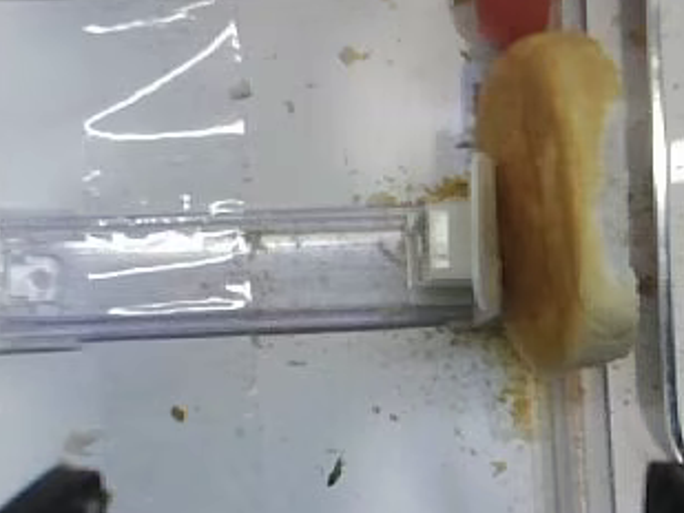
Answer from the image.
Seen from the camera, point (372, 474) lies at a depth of 309 millimetres.
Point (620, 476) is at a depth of 312 millimetres.
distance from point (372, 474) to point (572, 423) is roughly 60 millimetres
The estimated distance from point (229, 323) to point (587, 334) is 112 millimetres.
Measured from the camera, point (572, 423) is 313 millimetres away.
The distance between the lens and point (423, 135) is 320 millimetres.
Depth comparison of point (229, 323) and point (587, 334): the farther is point (229, 323).
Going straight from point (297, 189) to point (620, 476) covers 126 millimetres.
